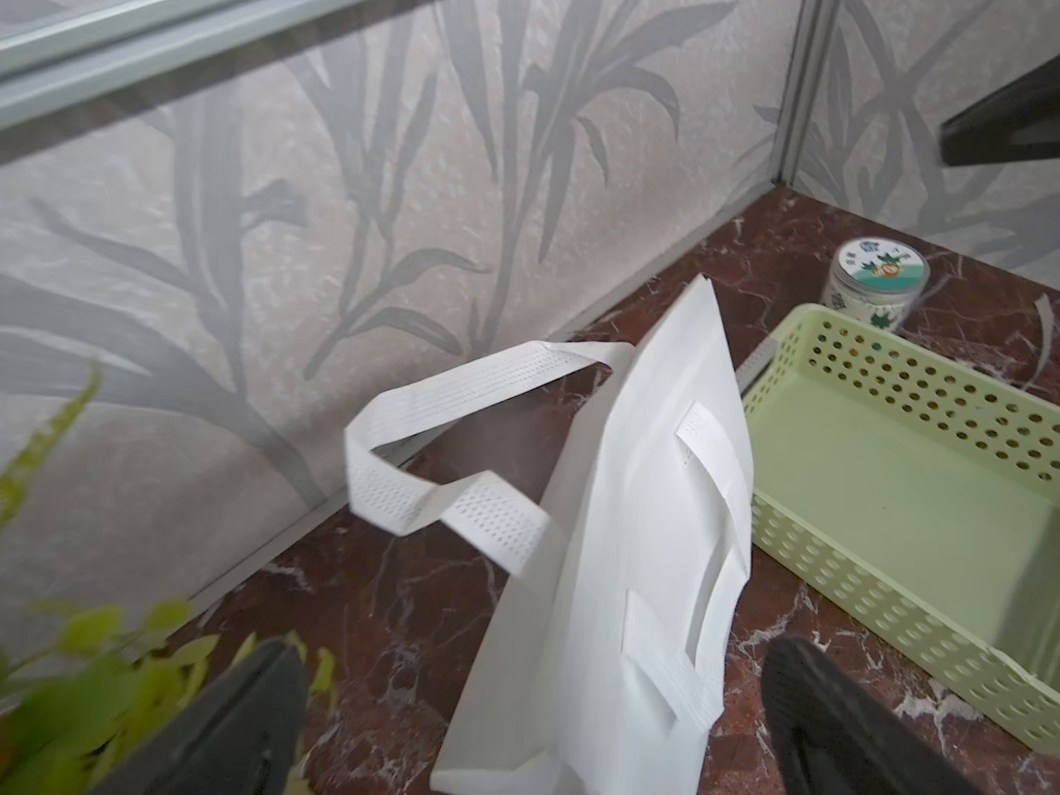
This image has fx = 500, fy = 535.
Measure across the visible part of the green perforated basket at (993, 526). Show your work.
Physical span ≈ 21.8 cm
Edges: (922, 666), (1037, 398)
Span in the image = √((1037 − 922)² + (666 − 398)²) = 292 px
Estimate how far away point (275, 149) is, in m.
0.360
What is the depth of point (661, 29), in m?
0.535
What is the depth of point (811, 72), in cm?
69.9
